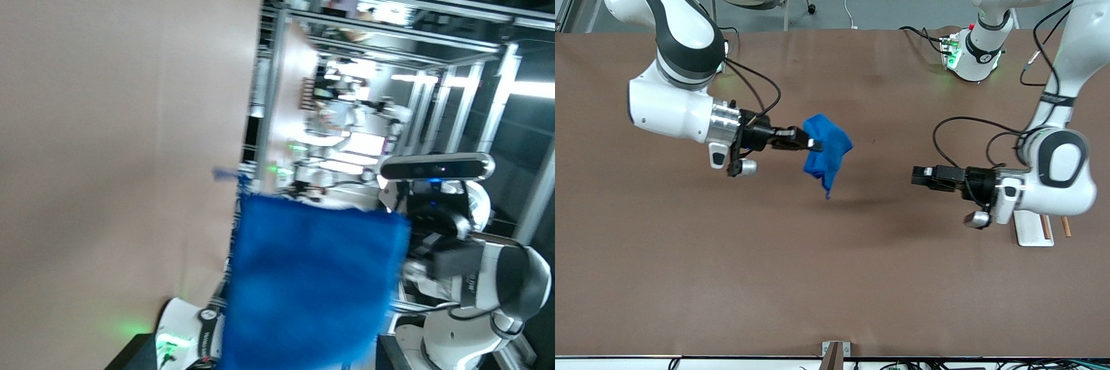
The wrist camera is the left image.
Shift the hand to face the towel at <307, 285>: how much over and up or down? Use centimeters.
right by 1.6, then up by 3.9
